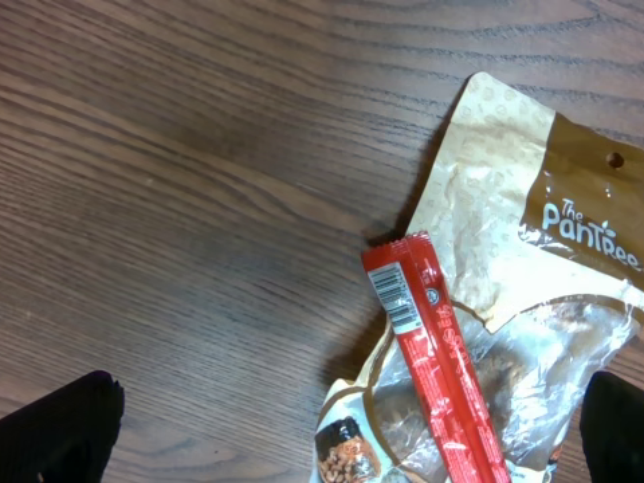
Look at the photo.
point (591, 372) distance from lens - 8 in
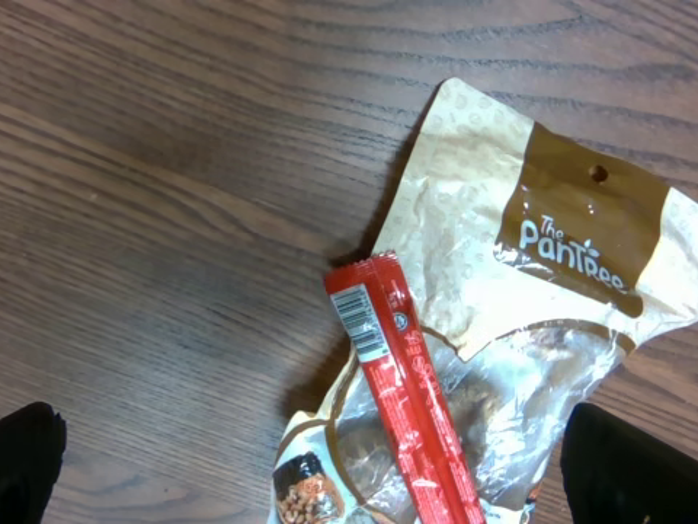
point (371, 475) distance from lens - 9 in
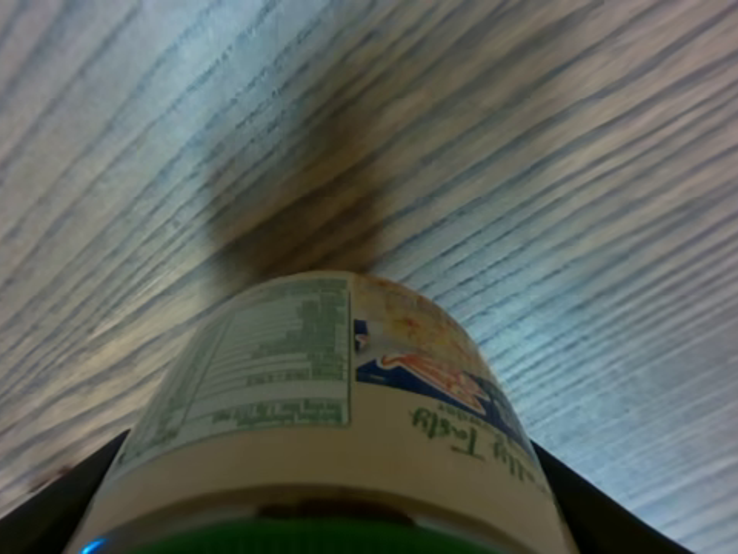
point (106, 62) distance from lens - 5 in
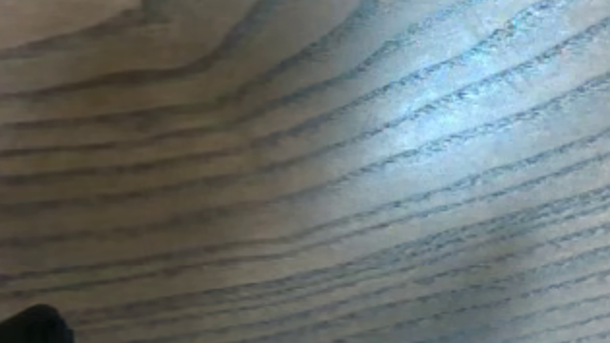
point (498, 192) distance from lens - 6 in
